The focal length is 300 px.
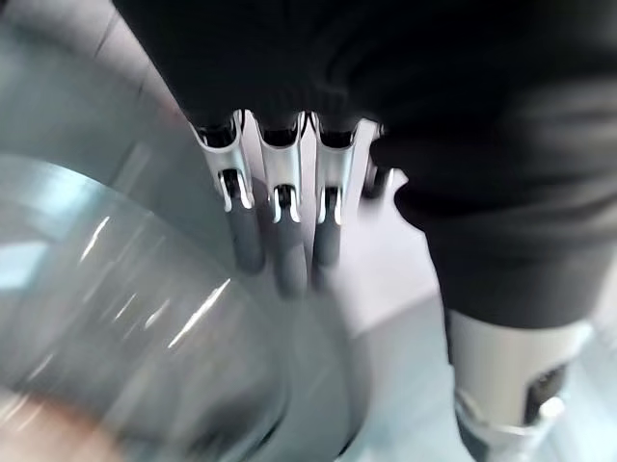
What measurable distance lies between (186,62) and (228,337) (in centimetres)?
18.7

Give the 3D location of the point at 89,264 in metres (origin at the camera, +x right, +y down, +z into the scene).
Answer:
(-0.137, 0.009, 0.182)

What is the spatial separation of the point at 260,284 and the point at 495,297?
0.494 feet

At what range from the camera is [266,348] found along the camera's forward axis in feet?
0.738

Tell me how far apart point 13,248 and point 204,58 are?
182 mm

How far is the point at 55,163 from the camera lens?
0.168 m

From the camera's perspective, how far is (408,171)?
68 millimetres

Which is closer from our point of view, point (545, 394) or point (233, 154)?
point (545, 394)

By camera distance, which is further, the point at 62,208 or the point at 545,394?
the point at 62,208

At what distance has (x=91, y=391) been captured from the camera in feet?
0.640

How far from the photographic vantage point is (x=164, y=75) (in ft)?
0.243

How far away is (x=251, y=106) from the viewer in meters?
0.081

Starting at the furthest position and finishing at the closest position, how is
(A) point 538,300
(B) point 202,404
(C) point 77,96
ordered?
(B) point 202,404
(C) point 77,96
(A) point 538,300

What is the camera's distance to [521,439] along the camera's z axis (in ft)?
0.275

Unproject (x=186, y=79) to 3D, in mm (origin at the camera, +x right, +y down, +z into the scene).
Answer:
(-31, -41, 73)

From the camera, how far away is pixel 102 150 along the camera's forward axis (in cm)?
17.1

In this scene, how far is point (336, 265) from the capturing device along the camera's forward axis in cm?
20.2

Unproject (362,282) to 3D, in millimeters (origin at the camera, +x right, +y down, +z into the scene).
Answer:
(33, 24, 208)

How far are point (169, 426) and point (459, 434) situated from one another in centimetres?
19.1

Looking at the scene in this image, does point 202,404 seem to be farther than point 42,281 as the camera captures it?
Yes

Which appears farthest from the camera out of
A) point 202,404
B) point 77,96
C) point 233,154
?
point 202,404

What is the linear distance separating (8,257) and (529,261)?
9.39 inches

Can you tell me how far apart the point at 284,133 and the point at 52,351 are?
7.70 inches
